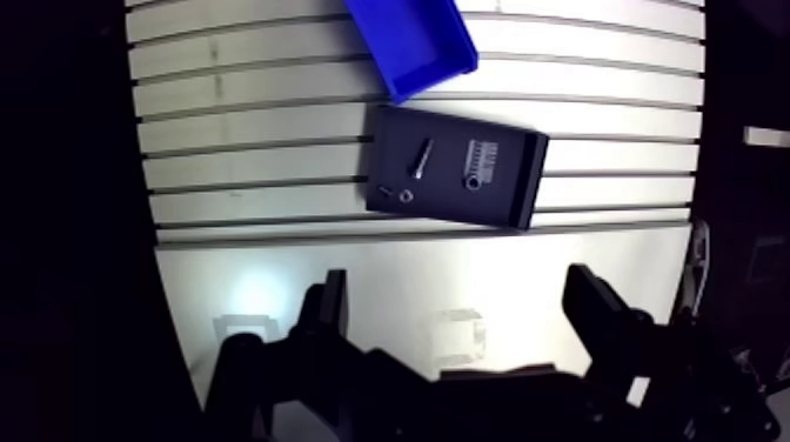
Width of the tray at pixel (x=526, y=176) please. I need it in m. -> About 0.131 m
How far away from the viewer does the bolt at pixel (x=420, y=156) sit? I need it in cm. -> About 53.8 cm
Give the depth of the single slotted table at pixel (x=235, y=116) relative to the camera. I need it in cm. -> About 52.6 cm
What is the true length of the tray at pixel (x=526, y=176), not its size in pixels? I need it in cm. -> About 21.1 cm
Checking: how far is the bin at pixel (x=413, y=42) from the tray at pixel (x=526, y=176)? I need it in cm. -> About 21.3 cm
